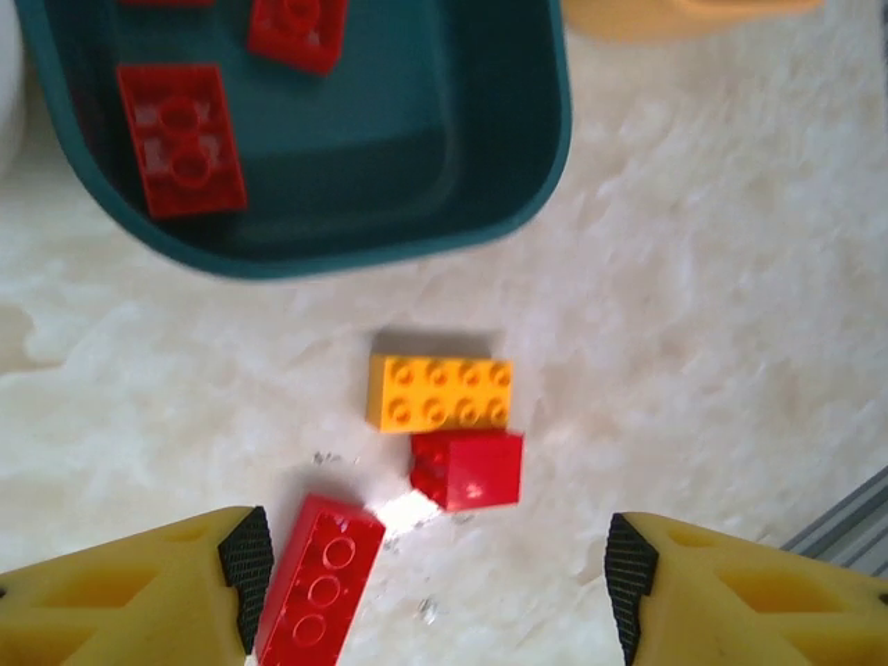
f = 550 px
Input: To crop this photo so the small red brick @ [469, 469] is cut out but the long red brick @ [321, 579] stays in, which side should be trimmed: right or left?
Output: right
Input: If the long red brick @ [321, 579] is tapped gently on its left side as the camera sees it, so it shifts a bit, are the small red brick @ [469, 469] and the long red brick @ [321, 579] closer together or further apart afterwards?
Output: closer together
